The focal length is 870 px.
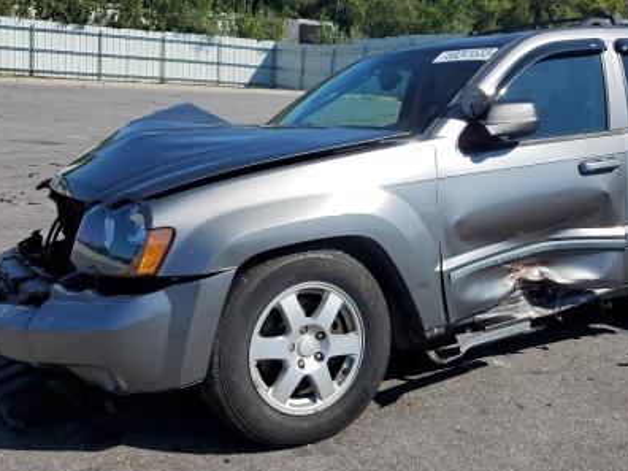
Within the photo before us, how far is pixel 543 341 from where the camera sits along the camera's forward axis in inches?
194

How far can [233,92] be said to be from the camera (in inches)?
1466

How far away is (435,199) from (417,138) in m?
0.28

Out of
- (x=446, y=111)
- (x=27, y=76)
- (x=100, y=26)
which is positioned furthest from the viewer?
(x=100, y=26)

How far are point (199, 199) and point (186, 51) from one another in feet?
137

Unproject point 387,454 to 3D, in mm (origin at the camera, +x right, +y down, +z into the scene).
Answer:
(293, 867, 3474)

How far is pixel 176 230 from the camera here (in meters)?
3.18

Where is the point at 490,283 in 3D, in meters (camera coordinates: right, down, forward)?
(0.79, 0.21, 3.89)

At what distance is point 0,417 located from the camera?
147 inches

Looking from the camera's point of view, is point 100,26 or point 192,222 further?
point 100,26

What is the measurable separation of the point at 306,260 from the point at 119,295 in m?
0.70

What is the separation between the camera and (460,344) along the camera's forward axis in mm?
3822

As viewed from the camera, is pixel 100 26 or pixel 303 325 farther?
pixel 100 26

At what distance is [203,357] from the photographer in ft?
10.6

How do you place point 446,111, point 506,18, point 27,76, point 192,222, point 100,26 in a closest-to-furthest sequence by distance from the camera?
1. point 192,222
2. point 446,111
3. point 27,76
4. point 100,26
5. point 506,18

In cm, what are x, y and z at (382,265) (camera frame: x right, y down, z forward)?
(29, 12, 360)

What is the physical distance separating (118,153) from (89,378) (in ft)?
3.57

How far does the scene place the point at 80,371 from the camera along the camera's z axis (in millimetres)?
3220

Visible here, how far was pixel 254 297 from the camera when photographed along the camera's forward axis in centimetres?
328

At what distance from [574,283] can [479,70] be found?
44.6 inches

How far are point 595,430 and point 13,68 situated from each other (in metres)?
39.2

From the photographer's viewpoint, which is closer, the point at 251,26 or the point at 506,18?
the point at 251,26

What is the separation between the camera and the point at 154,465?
3366 millimetres
